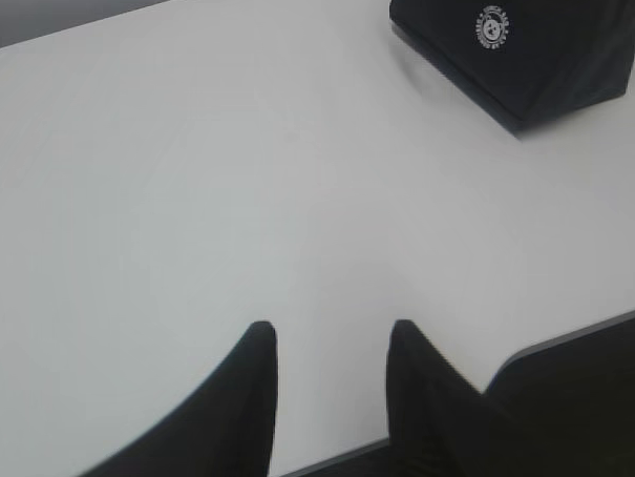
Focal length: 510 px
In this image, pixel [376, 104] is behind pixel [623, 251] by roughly 12.3 cm.
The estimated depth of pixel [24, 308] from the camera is 41.9 cm.
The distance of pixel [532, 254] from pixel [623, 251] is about 6.2 cm.
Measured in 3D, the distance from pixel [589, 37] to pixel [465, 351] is 23.8 cm.
